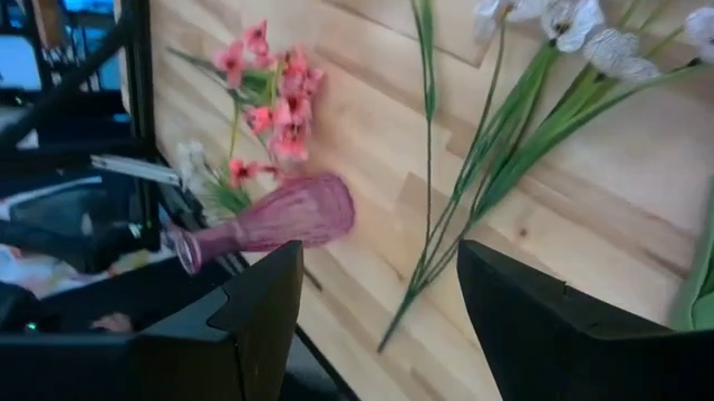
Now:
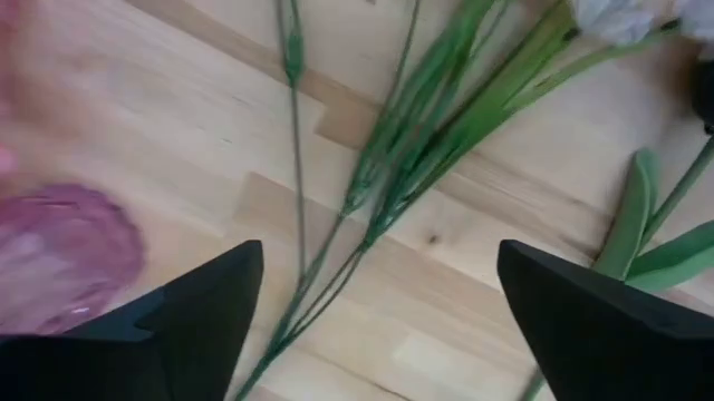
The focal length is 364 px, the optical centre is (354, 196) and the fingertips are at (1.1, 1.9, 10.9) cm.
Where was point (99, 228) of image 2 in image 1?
[335, 195]
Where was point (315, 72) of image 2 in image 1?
[449, 114]
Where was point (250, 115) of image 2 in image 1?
[410, 137]
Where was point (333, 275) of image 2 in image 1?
[449, 246]
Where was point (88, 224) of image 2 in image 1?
[331, 192]
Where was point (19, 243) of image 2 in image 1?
[301, 192]
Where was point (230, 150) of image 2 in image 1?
[400, 158]
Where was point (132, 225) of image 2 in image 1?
[350, 197]
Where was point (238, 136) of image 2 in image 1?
[404, 150]
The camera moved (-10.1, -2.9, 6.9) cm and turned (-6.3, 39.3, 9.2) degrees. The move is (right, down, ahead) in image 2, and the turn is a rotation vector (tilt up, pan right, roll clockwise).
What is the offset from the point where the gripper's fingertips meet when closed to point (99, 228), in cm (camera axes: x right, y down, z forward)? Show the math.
Same point in image 1: (335, 195)
Lens distortion: small
Without the rotation = (335, 195) rotated by (6.3, -39.3, -9.2) degrees = (19, 176)
Shift in x = 19 - 99 = -80 px
Pixels from centre = 19 - 354 = -335 px
Depth = (focal length * move right - pixels from centre * move ahead) / shift = (364 * (-10.1) - (-335) * 6.9) / (-80) = (-3676.4 - (-2311.5)) / (-80) = -1364.9 / (-80) = 17.1 cm
Right of the camera = (x - centre x) * depth / focal length = (99 - 354) * 17.1 / 364 = -12.0 cm
Down from the camera = (y - centre y) * depth / focal length = (228 - 196) * 17.1 / 364 = 1.5 cm
From the fingertips = (right, down, depth) - fingertips = (-12.0, 1.5, 17.1) - (1.1, 1.9, 10.9) = (-13.1, -0.4, 6.2) cm
Between the fingers? no
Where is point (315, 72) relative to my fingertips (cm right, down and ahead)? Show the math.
Same point in image 1: (449, 114)
Lens distortion: small
Without the rotation = (449, 114) rotated by (6.3, -39.3, -9.2) degrees = (166, 67)
Shift in x = 166 - 315 = -149 px
Pixels from centre = 166 - 354 = -188 px
Depth = (focal length * move right - pixels from centre * move ahead) / shift = (364 * (-10.1) - (-188) * 6.9) / (-149) = (-3676.4 - (-1297.2)) / (-149) = -2379.2 / (-149) = 16.0 cm
Right of the camera = (x - centre x) * depth / focal length = (315 - 354) * 16.0 / 364 = -1.7 cm
Down from the camera = (y - centre y) * depth / focal length = (72 - 196) * 16.0 / 364 = -5.5 cm
From the fingertips = (right, down, depth) - fingertips = (-1.7, -5.5, 16.0) - (1.1, 1.9, 10.9) = (-2.8, -7.4, 5.1) cm
Between the fingers? no
